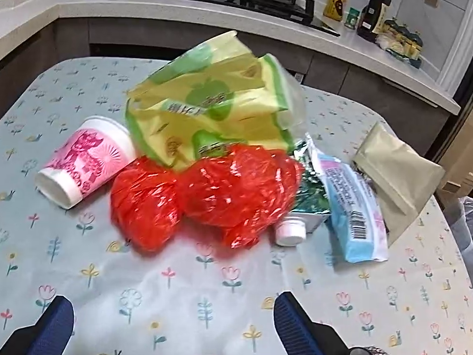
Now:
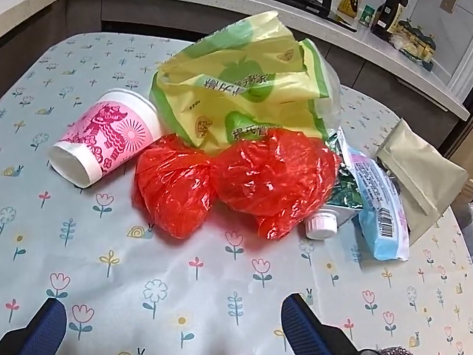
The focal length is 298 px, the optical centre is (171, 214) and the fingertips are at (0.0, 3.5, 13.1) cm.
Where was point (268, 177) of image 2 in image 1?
[226, 191]
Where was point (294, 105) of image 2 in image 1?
[256, 120]
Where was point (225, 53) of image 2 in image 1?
[188, 77]
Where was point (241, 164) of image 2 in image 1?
[201, 181]
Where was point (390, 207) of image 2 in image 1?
[364, 210]
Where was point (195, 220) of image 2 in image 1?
[164, 234]
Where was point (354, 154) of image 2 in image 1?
[326, 161]
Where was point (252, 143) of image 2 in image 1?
[212, 160]
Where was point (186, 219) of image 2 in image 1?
[154, 233]
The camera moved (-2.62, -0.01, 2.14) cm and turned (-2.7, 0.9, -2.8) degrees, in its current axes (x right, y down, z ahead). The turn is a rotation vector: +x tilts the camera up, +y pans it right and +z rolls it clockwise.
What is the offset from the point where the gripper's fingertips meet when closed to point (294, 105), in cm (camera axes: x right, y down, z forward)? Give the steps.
Same point in image 1: (256, 120)
Lens distortion: too large to triangulate
Depth: about 21.3 cm
Right of the camera: about 9.8 cm
Down from the camera: about -8.8 cm
Offset = (right, down, depth) - fingertips = (9.8, -8.8, 21.3) - (0.0, 3.5, 13.1) = (9.8, -12.3, 8.2) cm
Between the fingers? no
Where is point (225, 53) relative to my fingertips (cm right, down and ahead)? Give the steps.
Same point in image 1: (188, 77)
Lens distortion: too large to triangulate
Depth: about 20.7 cm
Right of the camera: about 4.2 cm
Down from the camera: about -12.6 cm
Offset = (right, down, depth) - fingertips = (4.2, -12.6, 20.7) - (0.0, 3.5, 13.1) = (4.2, -16.1, 7.6) cm
Between the fingers? no
